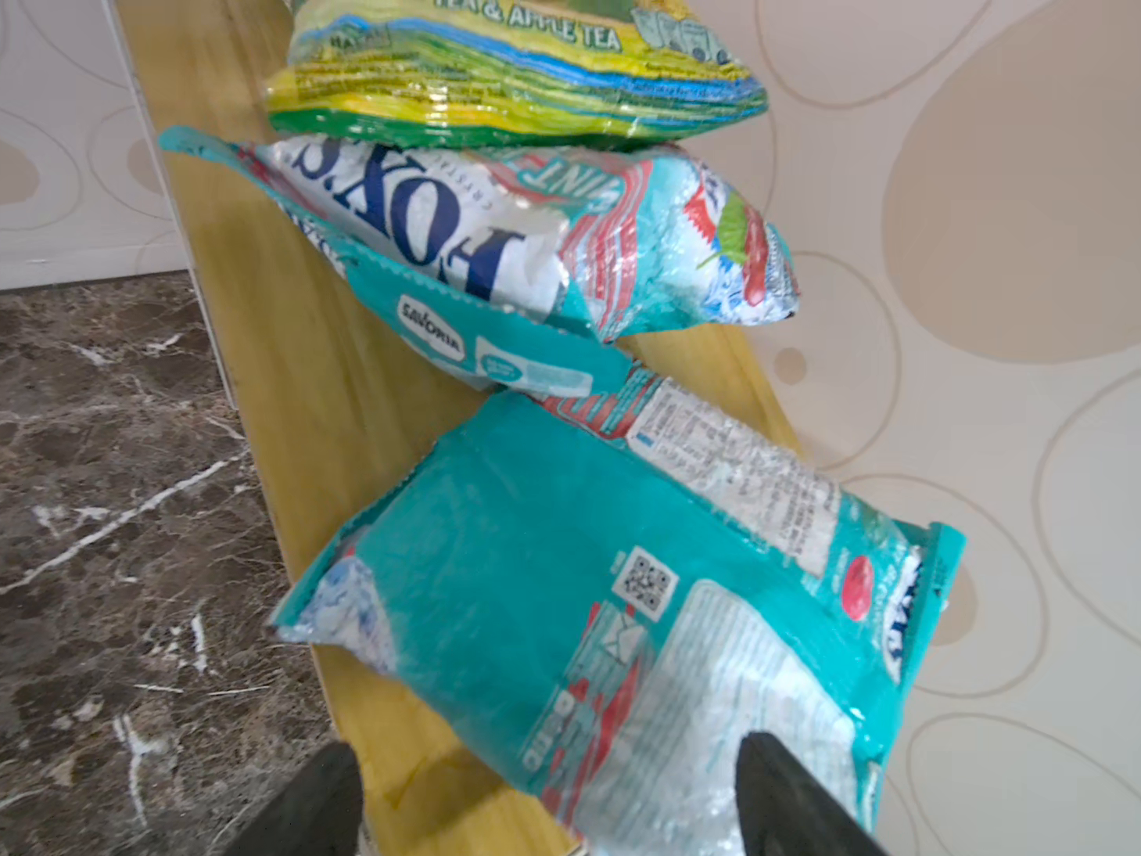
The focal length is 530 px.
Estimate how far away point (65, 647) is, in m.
0.363
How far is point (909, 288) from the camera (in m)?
0.215
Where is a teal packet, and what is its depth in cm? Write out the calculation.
Location: (616, 584)
Endpoints: (521, 789), (775, 446)
Size in the image = √((775 − 521)² + (789 − 446)²) = 427 px
True size ≈ 10.2 cm
Depth = focal length × true size ÷ size in the image = 530 × 10.2 ÷ 427 = 12.7 cm
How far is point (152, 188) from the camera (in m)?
0.412
